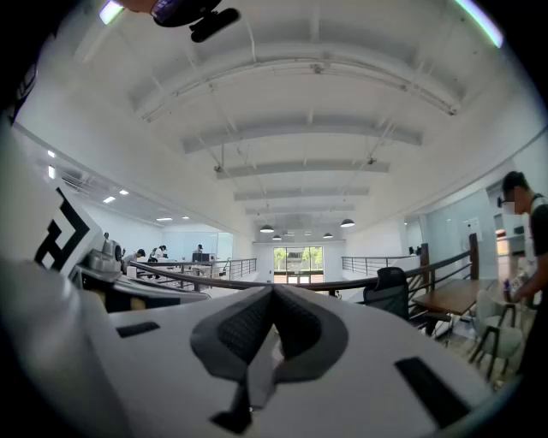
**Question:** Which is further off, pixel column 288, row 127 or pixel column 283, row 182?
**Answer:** pixel column 283, row 182

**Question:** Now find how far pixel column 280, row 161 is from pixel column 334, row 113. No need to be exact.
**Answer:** 180 centimeters

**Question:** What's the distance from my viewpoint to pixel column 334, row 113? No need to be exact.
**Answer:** 186 centimeters

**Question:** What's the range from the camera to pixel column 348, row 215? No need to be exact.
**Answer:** 591 centimeters

